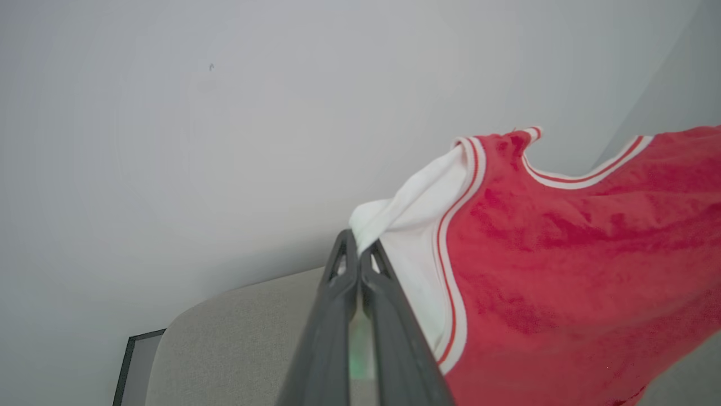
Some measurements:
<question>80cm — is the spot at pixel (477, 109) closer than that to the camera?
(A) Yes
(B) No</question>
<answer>A</answer>
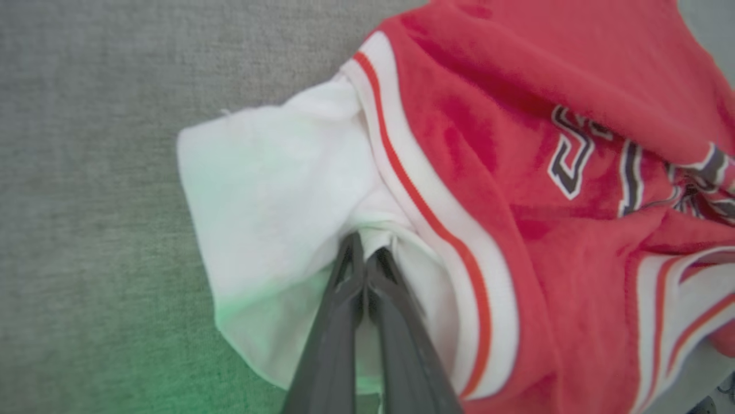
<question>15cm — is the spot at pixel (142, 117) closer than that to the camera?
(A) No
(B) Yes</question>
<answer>B</answer>
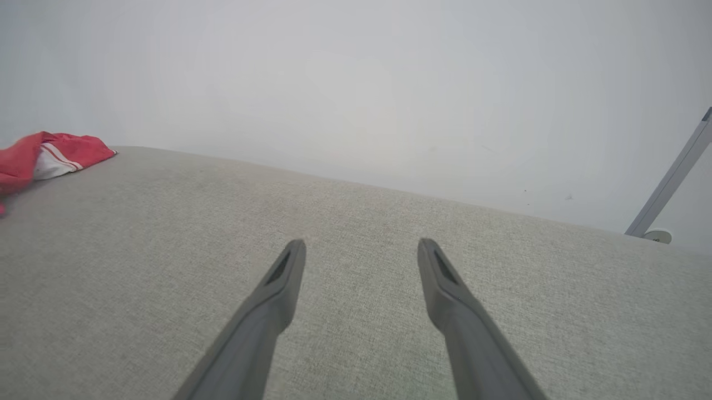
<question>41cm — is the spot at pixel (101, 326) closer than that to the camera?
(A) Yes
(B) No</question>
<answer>A</answer>
